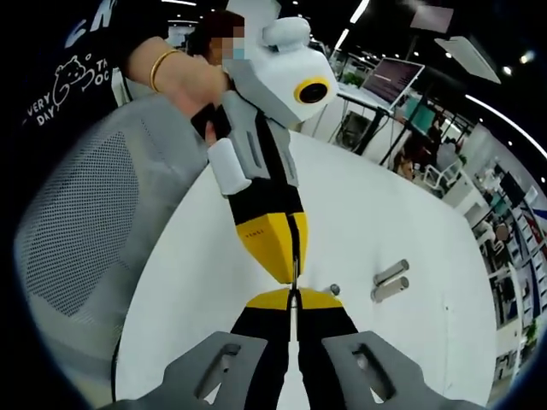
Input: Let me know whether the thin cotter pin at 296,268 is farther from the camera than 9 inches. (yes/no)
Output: No.
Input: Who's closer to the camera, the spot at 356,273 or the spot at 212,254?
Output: The spot at 212,254.
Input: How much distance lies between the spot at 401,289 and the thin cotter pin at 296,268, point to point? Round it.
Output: Roughly 7 inches.
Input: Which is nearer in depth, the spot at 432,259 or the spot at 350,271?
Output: The spot at 350,271.
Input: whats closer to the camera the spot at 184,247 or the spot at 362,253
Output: The spot at 184,247.
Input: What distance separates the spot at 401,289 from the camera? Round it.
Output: Roughly 8 inches.
